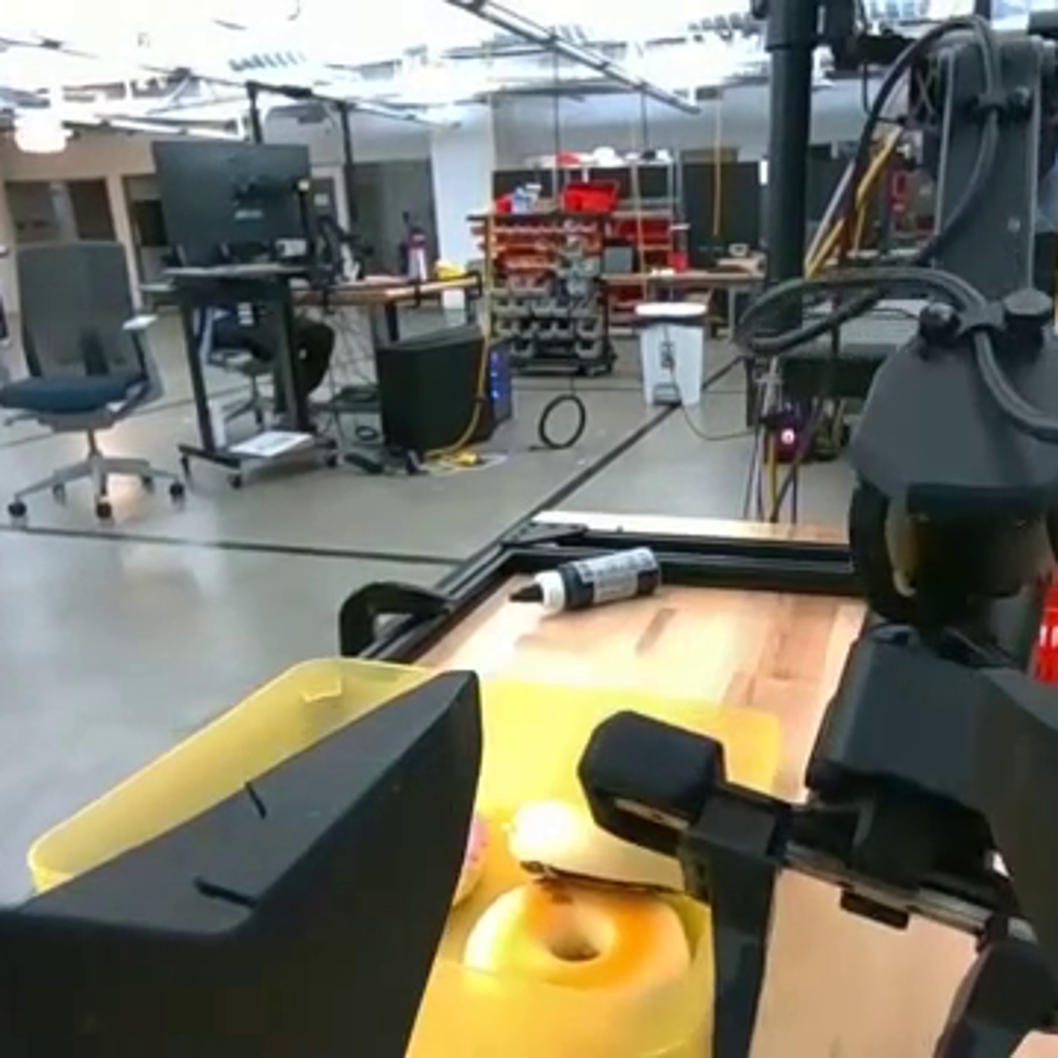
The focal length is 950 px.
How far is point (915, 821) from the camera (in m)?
0.262
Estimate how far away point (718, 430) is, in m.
5.044
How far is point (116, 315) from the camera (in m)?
3.730
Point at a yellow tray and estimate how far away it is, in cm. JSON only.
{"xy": [492, 1015], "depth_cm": 31.6}
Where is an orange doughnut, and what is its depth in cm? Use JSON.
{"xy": [595, 938], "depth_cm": 34.9}
